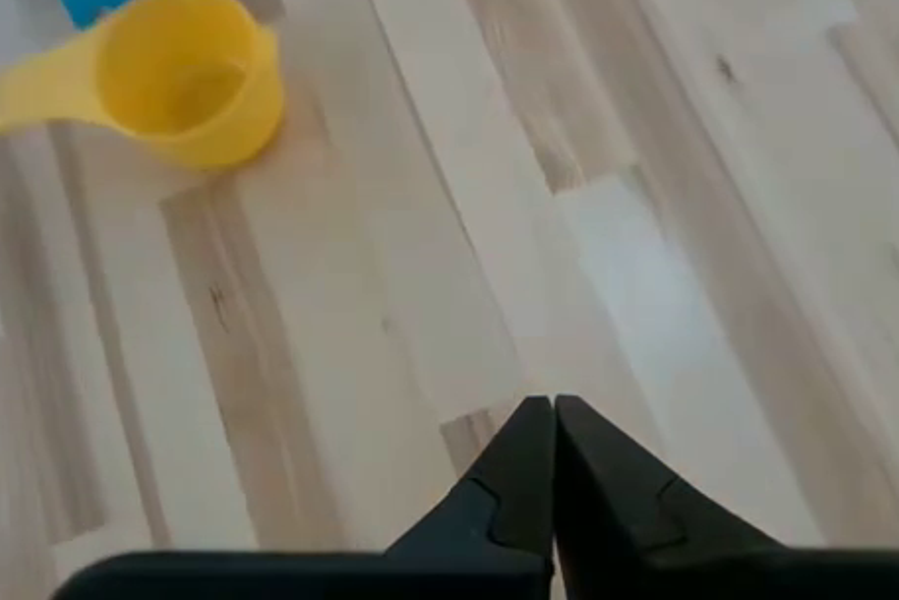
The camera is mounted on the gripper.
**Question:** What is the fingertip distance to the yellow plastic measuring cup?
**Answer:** The yellow plastic measuring cup is 0.292 metres away.

